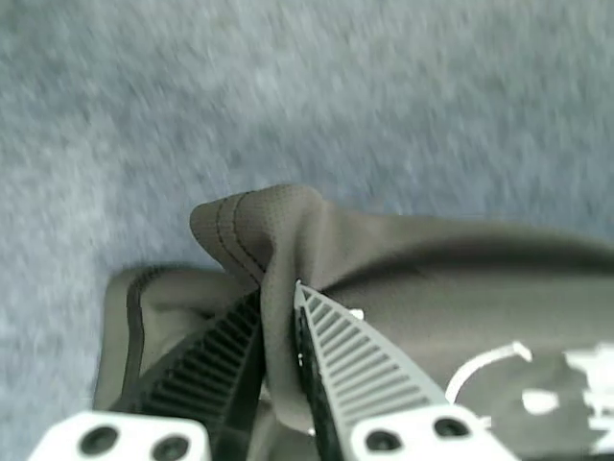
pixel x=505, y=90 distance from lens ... 174 mm.
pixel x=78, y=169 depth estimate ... 185 mm.
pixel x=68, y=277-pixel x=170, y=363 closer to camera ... Pixel x=170, y=363.
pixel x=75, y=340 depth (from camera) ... 201 mm.
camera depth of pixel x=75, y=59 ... 176 mm.
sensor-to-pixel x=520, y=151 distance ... 181 mm.
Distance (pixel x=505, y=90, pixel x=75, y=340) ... 214 mm.
